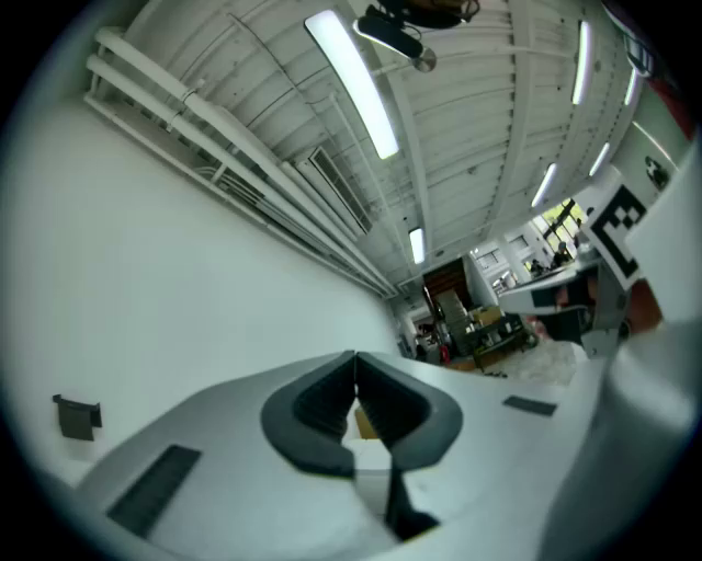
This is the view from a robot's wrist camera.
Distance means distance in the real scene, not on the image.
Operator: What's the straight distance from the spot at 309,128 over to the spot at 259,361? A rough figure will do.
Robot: Approx. 6 ft
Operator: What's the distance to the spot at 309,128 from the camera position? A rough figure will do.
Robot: Approx. 4 ft
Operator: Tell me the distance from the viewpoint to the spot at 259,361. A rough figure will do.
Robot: Approx. 3 ft
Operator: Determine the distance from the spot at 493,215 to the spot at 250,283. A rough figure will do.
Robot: Approx. 13 ft
